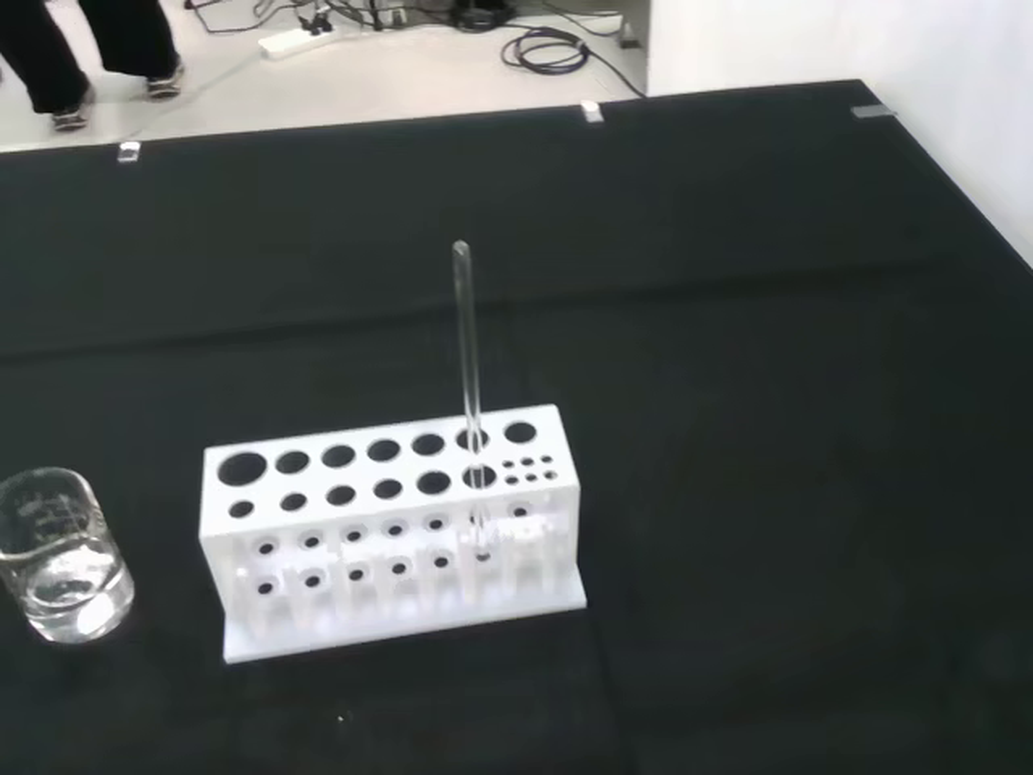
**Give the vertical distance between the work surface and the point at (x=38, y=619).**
1.0 inches.

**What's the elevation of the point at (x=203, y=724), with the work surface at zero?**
0.0 inches.

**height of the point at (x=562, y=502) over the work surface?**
2.8 inches.

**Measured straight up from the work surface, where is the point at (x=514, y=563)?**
1.4 inches.

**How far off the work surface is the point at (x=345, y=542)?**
2.1 inches.

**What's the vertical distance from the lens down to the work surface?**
21.7 inches.

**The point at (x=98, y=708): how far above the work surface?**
0.0 inches.

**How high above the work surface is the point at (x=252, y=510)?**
3.3 inches.

